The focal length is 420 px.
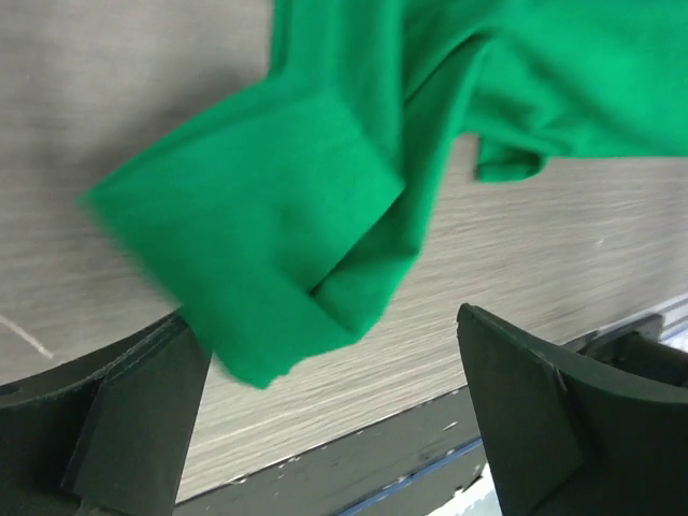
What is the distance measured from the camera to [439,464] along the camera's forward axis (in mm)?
327

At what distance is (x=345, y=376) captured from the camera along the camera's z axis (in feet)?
0.814

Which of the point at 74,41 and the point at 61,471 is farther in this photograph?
the point at 74,41

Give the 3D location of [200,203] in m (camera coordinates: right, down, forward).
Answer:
(-0.050, -0.020, 0.146)

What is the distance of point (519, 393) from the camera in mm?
99

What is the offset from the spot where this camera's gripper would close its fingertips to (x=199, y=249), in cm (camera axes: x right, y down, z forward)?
(-4.9, -2.2, 0.2)

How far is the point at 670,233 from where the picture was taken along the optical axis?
48.9 cm

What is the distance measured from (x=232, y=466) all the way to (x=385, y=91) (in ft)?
0.647

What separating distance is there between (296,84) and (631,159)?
0.359 m

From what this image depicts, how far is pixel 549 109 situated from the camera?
20.6 cm

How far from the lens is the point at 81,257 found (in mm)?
156

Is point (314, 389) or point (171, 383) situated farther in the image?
point (314, 389)

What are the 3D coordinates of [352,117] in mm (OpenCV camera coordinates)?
(3, -60, 176)

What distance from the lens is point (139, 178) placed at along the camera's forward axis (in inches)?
5.48

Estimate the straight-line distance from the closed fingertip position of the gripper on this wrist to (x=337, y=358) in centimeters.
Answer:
9.9

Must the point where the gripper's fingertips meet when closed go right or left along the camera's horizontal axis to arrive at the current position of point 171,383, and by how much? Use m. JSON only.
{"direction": "left", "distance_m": 0.042}

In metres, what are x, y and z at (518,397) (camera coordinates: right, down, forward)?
(0.041, 0.032, 0.099)

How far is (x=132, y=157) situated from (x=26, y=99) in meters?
0.035

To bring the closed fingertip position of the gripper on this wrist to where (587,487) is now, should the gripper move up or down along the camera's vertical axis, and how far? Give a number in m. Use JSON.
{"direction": "down", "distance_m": 0.022}

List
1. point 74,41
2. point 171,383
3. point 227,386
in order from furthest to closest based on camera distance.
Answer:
1. point 227,386
2. point 74,41
3. point 171,383

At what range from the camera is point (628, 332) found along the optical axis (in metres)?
0.472

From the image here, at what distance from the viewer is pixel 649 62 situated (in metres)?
0.185

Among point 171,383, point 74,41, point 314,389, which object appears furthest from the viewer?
point 314,389

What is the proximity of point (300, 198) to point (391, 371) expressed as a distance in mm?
148

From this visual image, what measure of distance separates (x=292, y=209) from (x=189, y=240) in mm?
41

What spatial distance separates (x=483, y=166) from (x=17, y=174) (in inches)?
9.29

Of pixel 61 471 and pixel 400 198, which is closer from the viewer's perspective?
pixel 61 471
